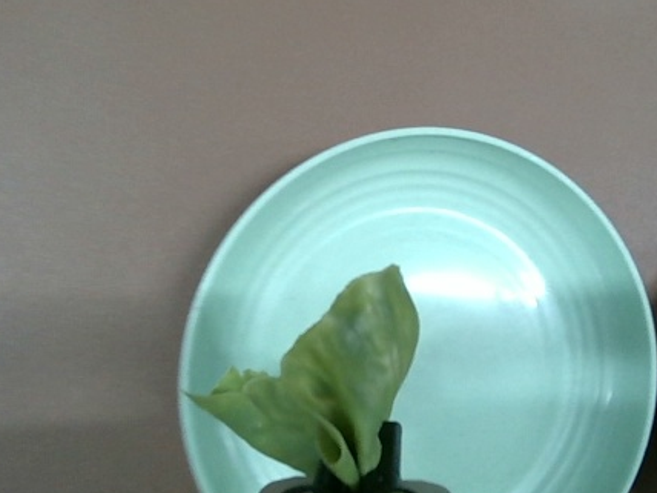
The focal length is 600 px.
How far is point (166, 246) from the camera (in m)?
0.24
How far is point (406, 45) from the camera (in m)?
0.27
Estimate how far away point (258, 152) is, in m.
0.25
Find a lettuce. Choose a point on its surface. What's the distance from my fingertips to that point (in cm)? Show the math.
Where the fingertips would meet: at (365, 474), depth: about 16.4 cm
Lettuce: at (329, 389), depth: about 14.4 cm
Forward = object depth - fingertip depth = 14.4 - 16.4 = -2.0 cm
Right of the fingertips: about -0.7 cm
Down from the fingertips: about -2.8 cm
Straight-line distance = sqrt(forward^2 + right^2 + down^2) = sqrt((-2.0)^2 + (-0.7)^2 + (-2.8)^2) = 3.5 cm
